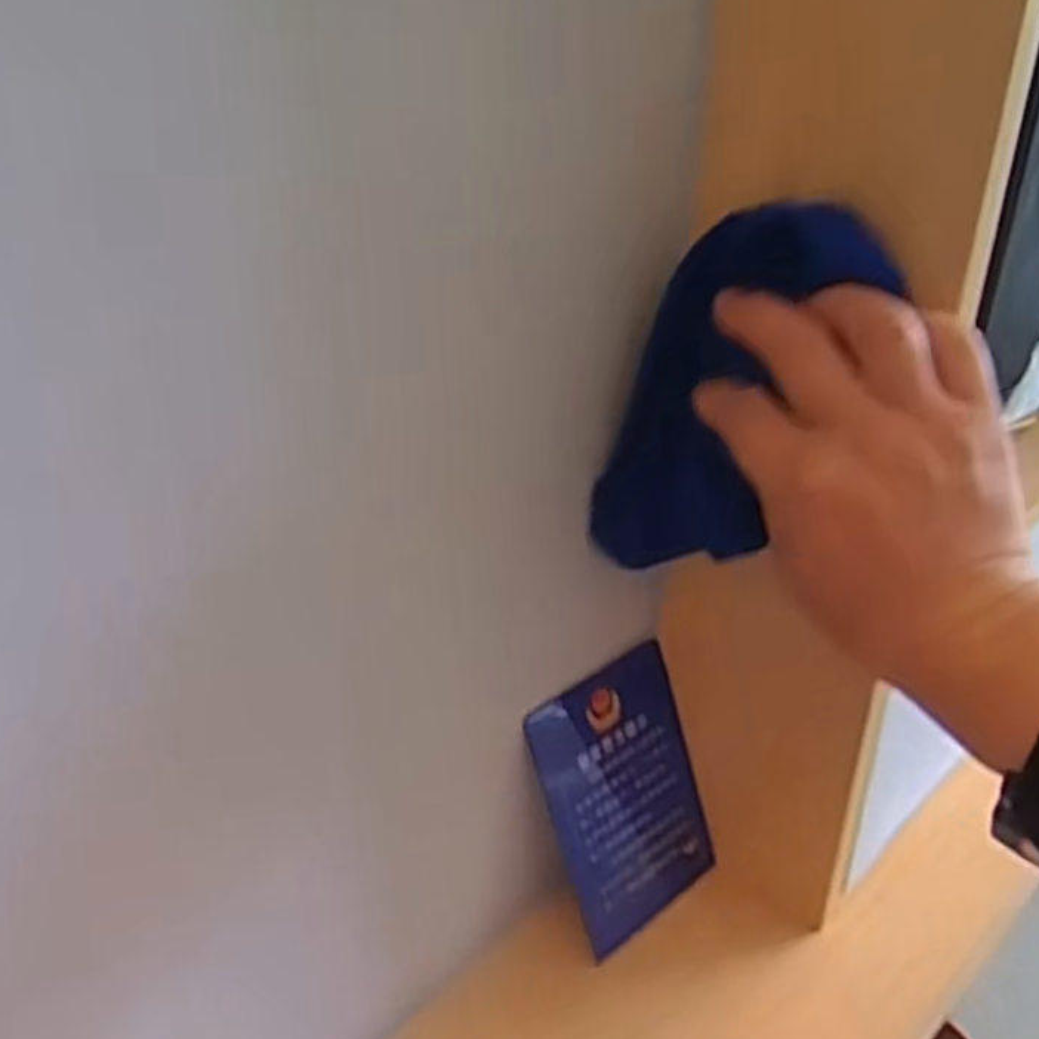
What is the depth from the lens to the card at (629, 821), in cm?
60.2
